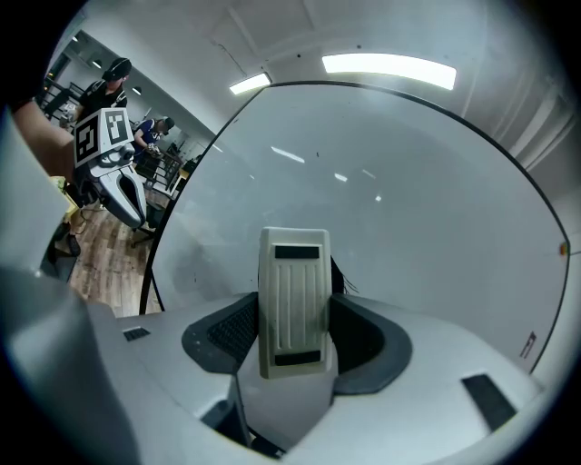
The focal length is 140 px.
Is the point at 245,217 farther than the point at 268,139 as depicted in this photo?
No

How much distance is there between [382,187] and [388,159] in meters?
0.057

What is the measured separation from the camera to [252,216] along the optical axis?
261 millimetres

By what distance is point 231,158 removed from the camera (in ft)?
1.125

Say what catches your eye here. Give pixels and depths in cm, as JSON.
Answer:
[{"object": "eraser", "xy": [292, 304], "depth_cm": 9.9}]

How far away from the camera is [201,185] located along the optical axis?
14.69 inches

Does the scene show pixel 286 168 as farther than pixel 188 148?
No

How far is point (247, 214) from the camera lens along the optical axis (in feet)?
0.878

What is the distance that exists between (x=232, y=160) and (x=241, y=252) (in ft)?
0.841

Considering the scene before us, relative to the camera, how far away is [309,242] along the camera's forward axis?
4.42 inches

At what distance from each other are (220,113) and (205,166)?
465.3 cm

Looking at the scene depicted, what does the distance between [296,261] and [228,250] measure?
8.28 inches

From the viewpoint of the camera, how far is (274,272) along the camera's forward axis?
10.2 cm

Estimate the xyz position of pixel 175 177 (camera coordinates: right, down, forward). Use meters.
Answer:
(-3.501, -1.514, 3.276)

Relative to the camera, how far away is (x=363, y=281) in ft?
0.549

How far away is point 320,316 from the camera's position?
3.92 inches

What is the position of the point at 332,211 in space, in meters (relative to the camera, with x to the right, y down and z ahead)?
(0.063, -0.025, 0.205)
